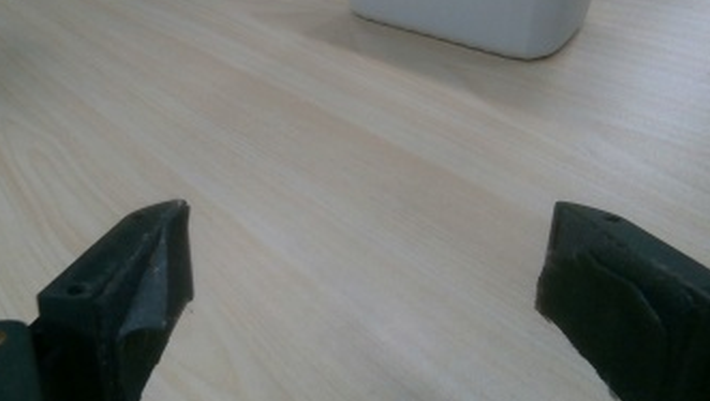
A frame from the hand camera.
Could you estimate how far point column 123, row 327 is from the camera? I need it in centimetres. 6.7 centimetres.
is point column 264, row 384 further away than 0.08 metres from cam Yes.
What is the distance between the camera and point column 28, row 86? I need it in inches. 12.0 inches.
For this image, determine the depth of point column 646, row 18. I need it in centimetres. 28.1 centimetres.
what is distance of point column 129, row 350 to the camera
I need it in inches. 2.7 inches.
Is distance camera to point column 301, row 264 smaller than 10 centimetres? No.
